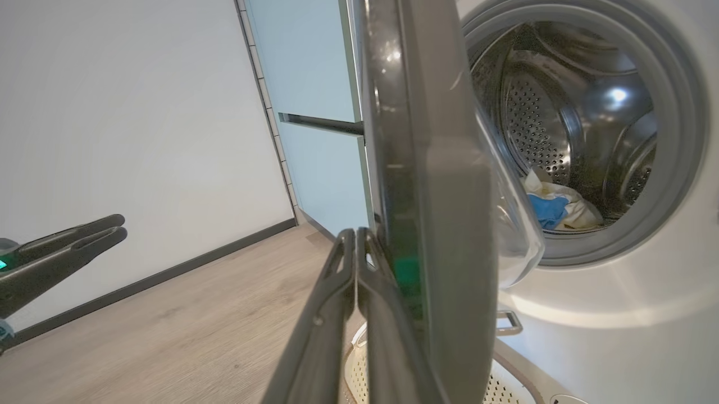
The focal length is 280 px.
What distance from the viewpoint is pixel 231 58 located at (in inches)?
37.36

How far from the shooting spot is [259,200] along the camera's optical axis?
46.71 inches

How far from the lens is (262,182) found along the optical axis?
1.166 metres

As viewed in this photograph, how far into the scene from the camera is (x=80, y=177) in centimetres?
83.5

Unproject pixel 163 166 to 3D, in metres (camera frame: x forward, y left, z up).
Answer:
(0.952, 0.675, 0.121)

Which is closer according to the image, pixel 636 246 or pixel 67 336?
pixel 636 246

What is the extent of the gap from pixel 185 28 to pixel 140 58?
0.165 metres

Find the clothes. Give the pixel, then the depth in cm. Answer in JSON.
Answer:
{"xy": [556, 207], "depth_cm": 46.2}

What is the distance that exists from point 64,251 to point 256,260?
37.49 inches

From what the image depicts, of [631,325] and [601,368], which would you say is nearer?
[631,325]

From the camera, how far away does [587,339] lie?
13.16 inches

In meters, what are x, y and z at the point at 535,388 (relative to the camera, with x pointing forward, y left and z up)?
(0.390, -0.264, -0.278)

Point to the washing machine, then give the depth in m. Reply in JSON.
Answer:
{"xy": [618, 314], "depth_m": 0.302}

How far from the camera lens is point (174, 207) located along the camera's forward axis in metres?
1.013

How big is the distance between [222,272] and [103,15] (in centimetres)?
88.6

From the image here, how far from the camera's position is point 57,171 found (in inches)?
31.45

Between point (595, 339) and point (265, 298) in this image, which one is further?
point (265, 298)

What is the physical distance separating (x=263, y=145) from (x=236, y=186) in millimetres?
197

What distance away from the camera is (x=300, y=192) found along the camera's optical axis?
1141 millimetres
